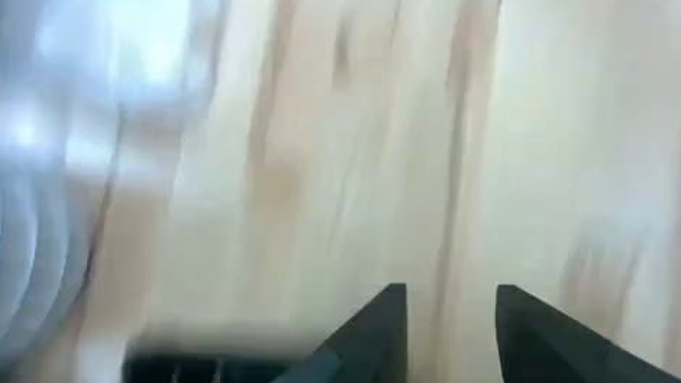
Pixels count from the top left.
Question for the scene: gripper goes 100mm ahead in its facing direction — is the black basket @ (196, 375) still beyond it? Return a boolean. False
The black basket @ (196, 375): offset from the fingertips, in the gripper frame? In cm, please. Left by 9.9cm; down by 7.0cm; forward by 6.4cm
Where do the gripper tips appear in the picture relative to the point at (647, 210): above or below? Below
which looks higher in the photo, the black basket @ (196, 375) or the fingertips The fingertips
